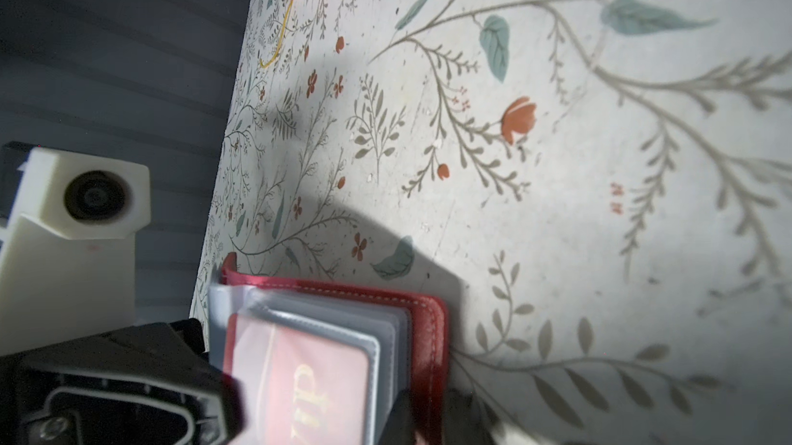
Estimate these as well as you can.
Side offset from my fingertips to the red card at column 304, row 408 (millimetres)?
41 mm to the left, more or less.
